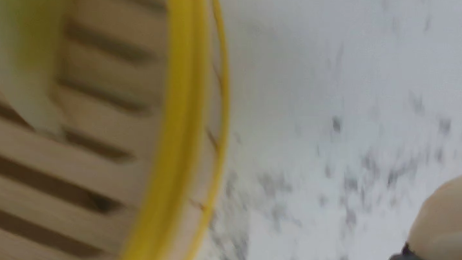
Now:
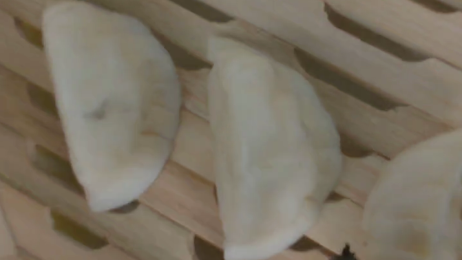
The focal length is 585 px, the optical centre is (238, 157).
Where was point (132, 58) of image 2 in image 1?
out of view
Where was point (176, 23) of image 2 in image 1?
out of view
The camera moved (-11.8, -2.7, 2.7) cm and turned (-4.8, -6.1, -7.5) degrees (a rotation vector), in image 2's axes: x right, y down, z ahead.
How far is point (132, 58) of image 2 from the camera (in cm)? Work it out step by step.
Same point in image 1: out of view, so can't triangulate
Depth by eye ≈ 16.6 cm
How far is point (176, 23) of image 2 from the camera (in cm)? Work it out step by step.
Same point in image 1: out of view, so can't triangulate
Depth by eye ≈ 16.4 cm
